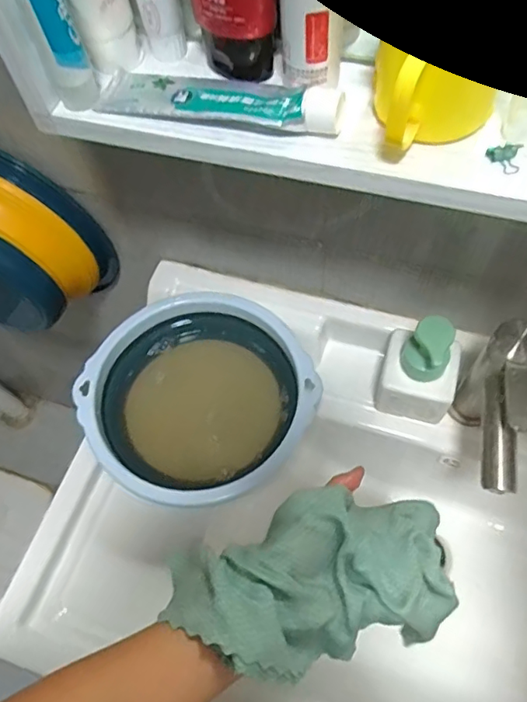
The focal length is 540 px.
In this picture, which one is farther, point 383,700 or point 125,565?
point 383,700

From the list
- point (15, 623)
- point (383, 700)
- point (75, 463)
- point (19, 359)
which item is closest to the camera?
point (15, 623)

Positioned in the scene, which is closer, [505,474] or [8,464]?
[505,474]

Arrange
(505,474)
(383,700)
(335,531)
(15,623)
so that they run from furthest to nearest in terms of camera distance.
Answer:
(383,700) > (15,623) > (505,474) > (335,531)

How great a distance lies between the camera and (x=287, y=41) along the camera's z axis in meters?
0.333

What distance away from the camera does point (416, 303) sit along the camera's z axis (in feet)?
2.022

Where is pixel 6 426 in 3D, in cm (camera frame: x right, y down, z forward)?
(-73.0, 21.5, 153.8)

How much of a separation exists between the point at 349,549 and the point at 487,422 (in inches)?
7.77

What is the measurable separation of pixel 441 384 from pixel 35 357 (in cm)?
123.2

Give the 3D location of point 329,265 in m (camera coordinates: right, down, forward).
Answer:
(0.075, -0.097, 0.612)

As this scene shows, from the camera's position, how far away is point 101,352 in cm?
59.2

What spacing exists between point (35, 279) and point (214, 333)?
0.814ft

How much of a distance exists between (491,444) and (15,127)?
22.92 inches

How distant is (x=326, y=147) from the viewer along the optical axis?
33.9 centimetres

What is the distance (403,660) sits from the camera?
2.227 feet

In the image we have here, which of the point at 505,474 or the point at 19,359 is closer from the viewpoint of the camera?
the point at 505,474

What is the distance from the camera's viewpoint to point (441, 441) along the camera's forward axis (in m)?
0.627

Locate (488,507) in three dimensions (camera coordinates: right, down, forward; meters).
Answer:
(0.284, 0.197, 0.683)

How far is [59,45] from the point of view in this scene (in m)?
0.338

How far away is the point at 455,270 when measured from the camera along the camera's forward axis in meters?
0.594

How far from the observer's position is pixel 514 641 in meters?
0.638

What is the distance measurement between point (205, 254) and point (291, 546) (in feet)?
1.348

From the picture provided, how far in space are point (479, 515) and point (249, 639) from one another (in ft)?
1.472
